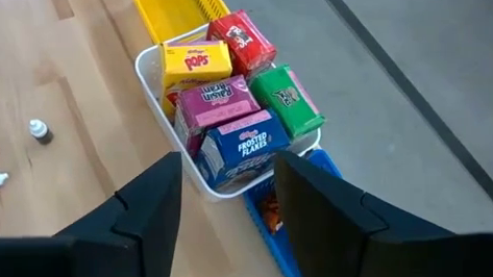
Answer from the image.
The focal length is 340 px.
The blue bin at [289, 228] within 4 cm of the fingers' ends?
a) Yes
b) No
a

